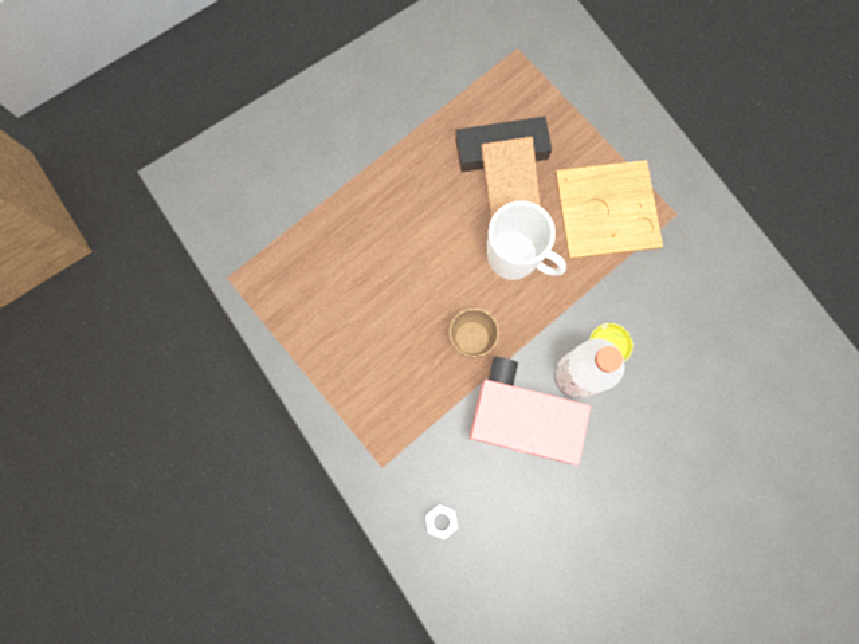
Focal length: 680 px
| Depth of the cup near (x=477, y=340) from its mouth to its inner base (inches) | 2 |
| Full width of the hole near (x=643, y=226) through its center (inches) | 1 |
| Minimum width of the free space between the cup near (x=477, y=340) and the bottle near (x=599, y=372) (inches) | 4 |
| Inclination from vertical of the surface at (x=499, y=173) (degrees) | 69 |
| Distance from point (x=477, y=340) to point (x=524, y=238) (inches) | 7 |
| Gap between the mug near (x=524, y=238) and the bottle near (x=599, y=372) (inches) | 4 |
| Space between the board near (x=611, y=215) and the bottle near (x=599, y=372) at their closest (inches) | 6 |
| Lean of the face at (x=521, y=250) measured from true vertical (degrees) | 90 |
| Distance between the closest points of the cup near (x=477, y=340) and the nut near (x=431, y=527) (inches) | 8 |
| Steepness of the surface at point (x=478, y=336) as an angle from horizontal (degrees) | 1 |
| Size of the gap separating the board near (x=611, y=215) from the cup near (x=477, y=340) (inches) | 6 |
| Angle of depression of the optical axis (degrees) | 79 |
